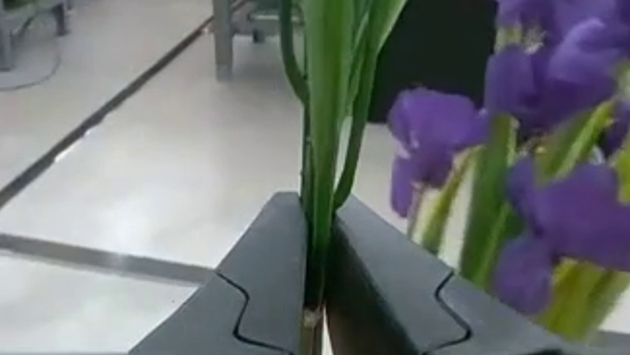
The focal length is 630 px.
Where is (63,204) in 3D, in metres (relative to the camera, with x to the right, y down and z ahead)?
(-0.839, 0.090, 2.046)

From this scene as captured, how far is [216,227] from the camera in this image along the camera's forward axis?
6.472 ft

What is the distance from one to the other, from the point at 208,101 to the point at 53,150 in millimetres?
699

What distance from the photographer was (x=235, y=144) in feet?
7.94

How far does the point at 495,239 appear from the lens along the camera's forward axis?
0.14m

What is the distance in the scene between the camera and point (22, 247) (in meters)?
1.85

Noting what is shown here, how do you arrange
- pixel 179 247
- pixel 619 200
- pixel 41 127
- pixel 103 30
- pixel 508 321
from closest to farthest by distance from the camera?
1. pixel 508 321
2. pixel 619 200
3. pixel 179 247
4. pixel 41 127
5. pixel 103 30

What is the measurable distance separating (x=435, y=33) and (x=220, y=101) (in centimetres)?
97.3

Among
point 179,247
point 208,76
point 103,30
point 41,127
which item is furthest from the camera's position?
point 103,30

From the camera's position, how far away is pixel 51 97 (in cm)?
274.5

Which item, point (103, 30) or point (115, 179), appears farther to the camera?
point (103, 30)

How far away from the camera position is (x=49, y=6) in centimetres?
332.3

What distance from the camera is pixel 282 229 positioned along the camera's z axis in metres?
0.09

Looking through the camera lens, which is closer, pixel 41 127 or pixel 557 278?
pixel 557 278

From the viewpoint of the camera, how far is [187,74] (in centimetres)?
298.5

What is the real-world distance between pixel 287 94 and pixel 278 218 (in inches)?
109.22

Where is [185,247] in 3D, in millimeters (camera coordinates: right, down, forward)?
(-391, 205, 1884)

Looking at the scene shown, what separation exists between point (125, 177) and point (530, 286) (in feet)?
7.18

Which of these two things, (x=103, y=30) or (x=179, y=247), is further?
(x=103, y=30)

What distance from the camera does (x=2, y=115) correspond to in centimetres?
258.5

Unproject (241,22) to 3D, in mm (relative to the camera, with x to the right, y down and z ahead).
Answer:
(-356, -745, 2951)

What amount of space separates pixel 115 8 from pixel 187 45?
0.90m

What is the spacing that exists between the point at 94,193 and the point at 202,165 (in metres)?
0.40
